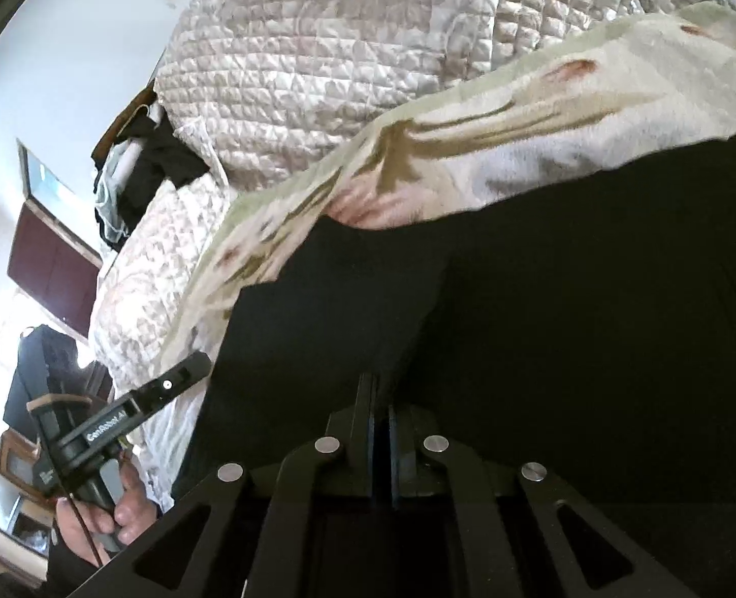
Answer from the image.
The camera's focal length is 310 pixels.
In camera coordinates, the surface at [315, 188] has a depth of 395 millimetres.
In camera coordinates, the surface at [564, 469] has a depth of 72 millimetres.
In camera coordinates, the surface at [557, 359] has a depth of 91 millimetres.
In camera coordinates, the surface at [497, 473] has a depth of 68 millimetres.
